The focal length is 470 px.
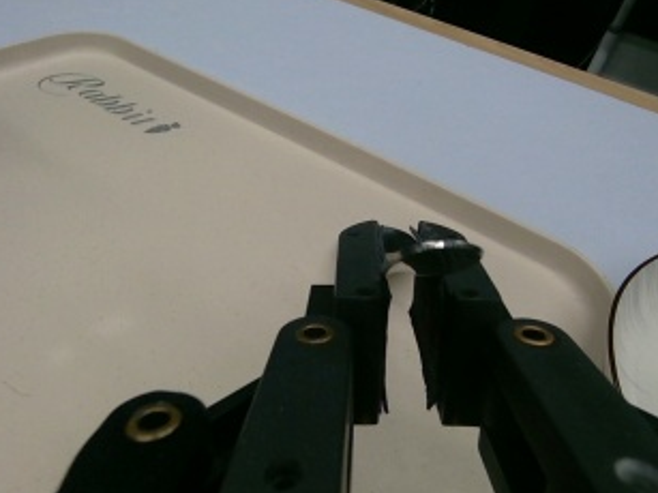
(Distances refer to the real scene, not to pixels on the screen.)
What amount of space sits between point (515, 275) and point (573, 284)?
34mm

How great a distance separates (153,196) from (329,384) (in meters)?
0.238

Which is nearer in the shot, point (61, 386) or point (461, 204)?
point (61, 386)

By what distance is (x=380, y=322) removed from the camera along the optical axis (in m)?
0.081

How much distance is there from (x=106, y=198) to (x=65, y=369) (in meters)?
0.107

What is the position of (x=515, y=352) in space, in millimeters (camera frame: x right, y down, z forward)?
(27, 15, 66)

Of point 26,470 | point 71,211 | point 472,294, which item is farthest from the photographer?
point 71,211

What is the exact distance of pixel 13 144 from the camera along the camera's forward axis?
28.9 cm

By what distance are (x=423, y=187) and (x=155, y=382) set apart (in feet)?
0.621

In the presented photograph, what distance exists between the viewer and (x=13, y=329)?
205 millimetres

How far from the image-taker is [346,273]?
0.089 m

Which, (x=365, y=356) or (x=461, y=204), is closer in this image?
(x=365, y=356)

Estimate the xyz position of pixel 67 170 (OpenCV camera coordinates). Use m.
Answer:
(-0.152, -0.044, 0.279)

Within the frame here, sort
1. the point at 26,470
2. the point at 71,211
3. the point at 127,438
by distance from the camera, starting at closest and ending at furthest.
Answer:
the point at 127,438, the point at 26,470, the point at 71,211

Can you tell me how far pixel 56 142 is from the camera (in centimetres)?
29.5

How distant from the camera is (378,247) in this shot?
10.0 centimetres

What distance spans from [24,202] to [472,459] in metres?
0.257

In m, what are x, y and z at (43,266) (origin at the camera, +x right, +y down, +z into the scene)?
(-0.135, 0.010, 0.229)

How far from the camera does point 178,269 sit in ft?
0.779

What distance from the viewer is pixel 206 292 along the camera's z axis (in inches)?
9.03

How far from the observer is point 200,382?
196 millimetres

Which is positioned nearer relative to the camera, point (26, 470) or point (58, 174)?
point (26, 470)

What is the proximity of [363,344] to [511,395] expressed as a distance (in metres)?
0.027
